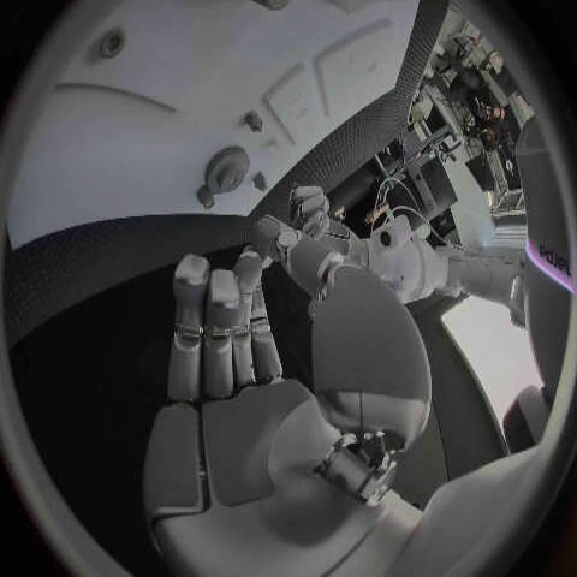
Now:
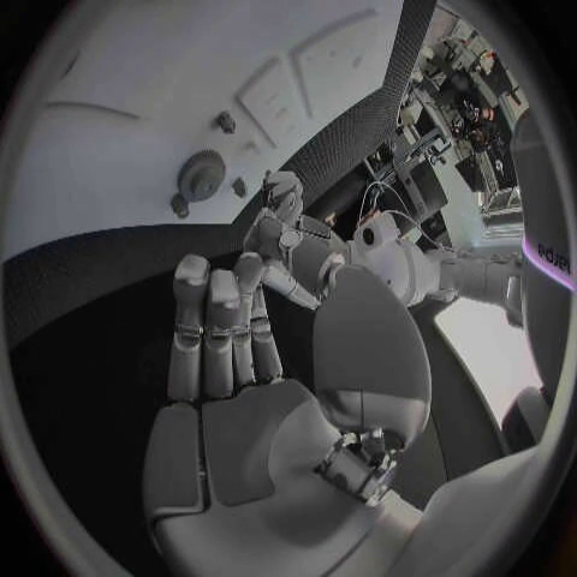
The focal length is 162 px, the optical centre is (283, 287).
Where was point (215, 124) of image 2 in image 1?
[244, 122]
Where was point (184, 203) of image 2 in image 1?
[210, 195]
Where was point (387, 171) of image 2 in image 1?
[397, 166]
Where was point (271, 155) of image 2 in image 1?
[290, 151]
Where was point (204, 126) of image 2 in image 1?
[234, 124]
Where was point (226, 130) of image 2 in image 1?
[254, 128]
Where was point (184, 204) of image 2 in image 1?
[210, 196]
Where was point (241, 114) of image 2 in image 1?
[267, 114]
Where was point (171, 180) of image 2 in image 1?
[199, 173]
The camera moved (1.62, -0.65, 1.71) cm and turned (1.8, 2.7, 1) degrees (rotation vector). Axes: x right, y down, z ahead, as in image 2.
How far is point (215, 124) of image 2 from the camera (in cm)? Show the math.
In image 1: (244, 122)
Lens distortion: too large to triangulate
Depth ≈ 12.1 cm
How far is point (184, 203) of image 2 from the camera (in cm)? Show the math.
In image 1: (210, 195)
Lens distortion: too large to triangulate
Depth ≈ 16.7 cm
